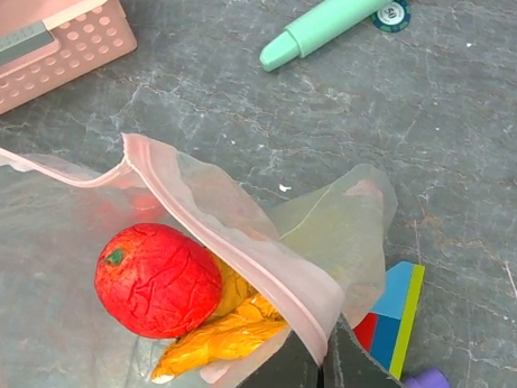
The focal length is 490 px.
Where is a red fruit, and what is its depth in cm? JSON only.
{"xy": [156, 270], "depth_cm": 26.4}
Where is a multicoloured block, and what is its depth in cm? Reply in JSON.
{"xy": [384, 330], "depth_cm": 38.4}
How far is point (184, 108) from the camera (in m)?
0.454
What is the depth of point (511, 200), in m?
0.443
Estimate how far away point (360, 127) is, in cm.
45.4
